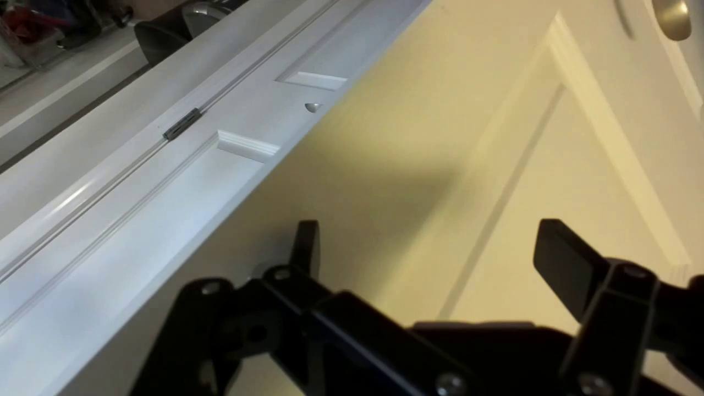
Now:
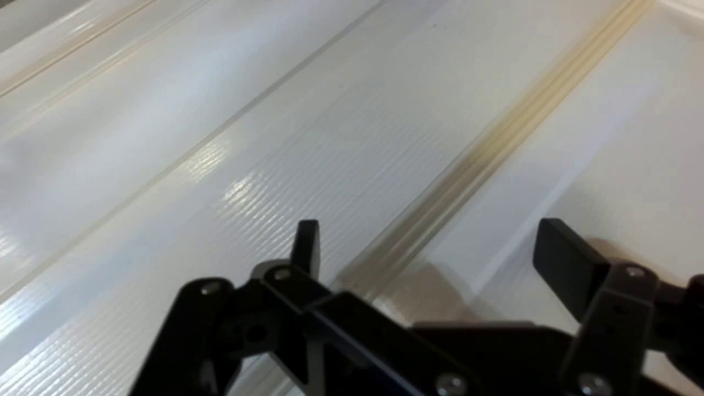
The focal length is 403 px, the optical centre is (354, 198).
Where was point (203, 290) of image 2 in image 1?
on the gripper
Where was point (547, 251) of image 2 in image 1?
on the gripper
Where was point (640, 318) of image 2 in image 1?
on the gripper
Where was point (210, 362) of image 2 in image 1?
on the gripper
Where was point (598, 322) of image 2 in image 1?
on the gripper
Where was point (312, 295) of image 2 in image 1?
on the gripper
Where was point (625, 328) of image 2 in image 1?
on the gripper
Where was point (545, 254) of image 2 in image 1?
on the gripper
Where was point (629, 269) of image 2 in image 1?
on the gripper
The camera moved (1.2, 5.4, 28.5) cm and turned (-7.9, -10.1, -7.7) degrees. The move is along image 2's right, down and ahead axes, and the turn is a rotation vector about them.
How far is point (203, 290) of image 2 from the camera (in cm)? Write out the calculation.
Match in image 1: it moves with the camera, so can't triangulate
Depth ~ 10.5 cm
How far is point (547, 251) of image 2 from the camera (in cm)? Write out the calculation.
Match in image 1: it moves with the camera, so can't triangulate
Depth ~ 15.3 cm
